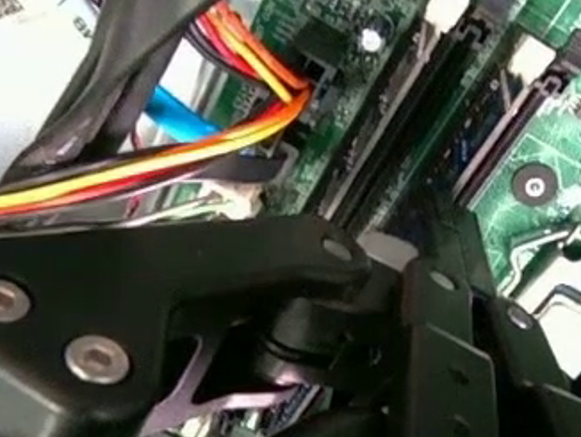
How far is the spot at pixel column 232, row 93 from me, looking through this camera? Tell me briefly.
It's 182 millimetres away.

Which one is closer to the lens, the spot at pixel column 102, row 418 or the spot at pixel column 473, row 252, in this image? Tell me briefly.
I'd say the spot at pixel column 102, row 418.

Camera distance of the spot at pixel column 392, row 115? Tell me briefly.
Approximately 164 millimetres.

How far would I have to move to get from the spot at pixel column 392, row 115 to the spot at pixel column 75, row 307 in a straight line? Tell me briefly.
Approximately 100 millimetres.

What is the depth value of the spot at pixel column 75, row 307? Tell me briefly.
About 83 millimetres from the camera.

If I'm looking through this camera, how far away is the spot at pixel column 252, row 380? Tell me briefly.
112 millimetres or so.

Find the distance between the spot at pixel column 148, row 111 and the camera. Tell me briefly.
Around 146 millimetres.

